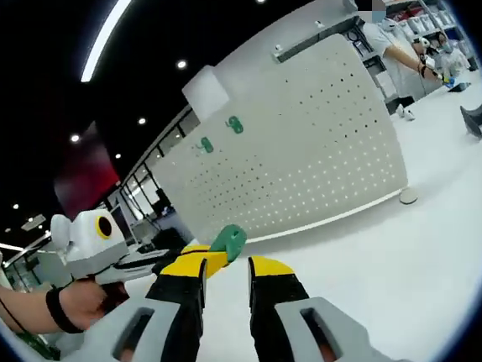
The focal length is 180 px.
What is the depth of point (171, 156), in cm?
55.1
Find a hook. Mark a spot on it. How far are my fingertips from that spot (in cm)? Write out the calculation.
Where the fingertips would meet: at (241, 247), depth ≈ 12.8 cm
Hook: at (227, 240), depth ≈ 15.3 cm
Ahead = object depth - fingertip depth = 15.3 - 12.8 = 2.5 cm
Right of the fingertips ≈ -1.1 cm
Down from the fingertips ≈ 0.4 cm
Distance = sqrt(ahead^2 + right^2 + down^2) = sqrt(2.5^2 + (-1.1)^2 + 0.4^2) = 2.8 cm
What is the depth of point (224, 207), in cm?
52.1
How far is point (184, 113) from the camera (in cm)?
399.2
